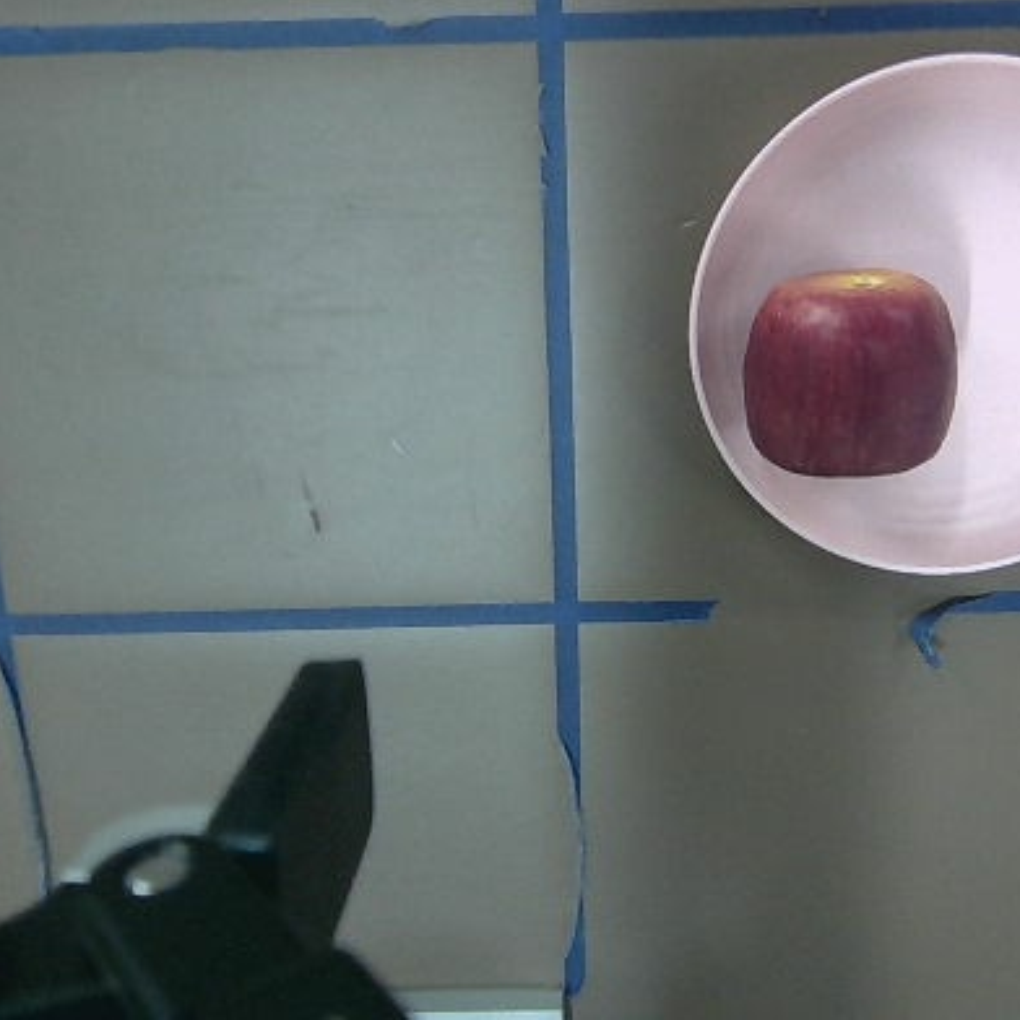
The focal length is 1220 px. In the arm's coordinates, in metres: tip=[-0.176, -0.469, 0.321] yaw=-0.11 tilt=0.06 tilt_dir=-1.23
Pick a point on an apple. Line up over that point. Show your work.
Apple: pixel (849, 357)
Where the gripper would land: (669, 278)
Error right in the picture: about 0.057 m
Error up in the picture: about -0.016 m
Picture right, in the arm's axes = (cos(yaw), sin(yaw)) = (cos(-0.11), sin(-0.11)) = (0.994, -0.110)
Picture up, in the arm's axes = (-sin(yaw), cos(yaw)) = (0.110, 0.994)
Move = error right * picture right + error up * picture up = 0.057 * (0.994, -0.110) + (-0.016) * (0.110, 0.994) = (0.055, -0.022) m
Goal = tip + move = (-0.176, -0.469) + (0.055, -0.022) = (-0.121, -0.491) m
Distance to move = sqrt(0.055^2 + (-0.022)^2) = 0.059 m
Lined up to begin with (within 0.02 m)? 0.059 >= 0.02, so no
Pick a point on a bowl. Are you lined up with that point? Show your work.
Bowl: pixel (995, 175)
Where the gripper would land: (669, 278)
Error right in the picture: about 0.122 m
Error up in the picture: about 0.038 m
Picture right, in the arm's axes = (cos(yaw), sin(yaw)) = (cos(-0.11), sin(-0.11)) = (0.994, -0.110)
Picture up, in the arm's axes = (-sin(yaw), cos(yaw)) = (0.110, 0.994)
Move = error right * picture right + error up * picture up = 0.122 * (0.994, -0.110) + 0.038 * (0.110, 0.994) = (0.125, 0.024) m
Goal = tip + move = (-0.176, -0.469) + (0.125, 0.024) = (-0.051, -0.445) m
Distance to move = sqrt(0.125^2 + 0.024^2) = 0.127 m
Lined up (within 0.02 m)? 0.127 >= 0.02, so no
